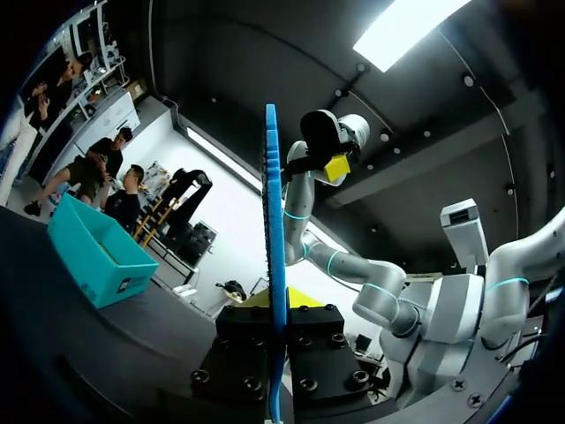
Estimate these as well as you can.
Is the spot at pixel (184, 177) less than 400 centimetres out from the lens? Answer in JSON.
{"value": true}
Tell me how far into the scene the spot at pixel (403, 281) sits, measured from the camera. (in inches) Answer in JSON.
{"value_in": 17.6}
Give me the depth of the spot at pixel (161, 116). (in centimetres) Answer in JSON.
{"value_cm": 258.4}
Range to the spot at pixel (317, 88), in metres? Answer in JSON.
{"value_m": 1.927}
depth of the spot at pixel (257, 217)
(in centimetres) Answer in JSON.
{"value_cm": 342.3}
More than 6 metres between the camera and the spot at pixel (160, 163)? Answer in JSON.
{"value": false}
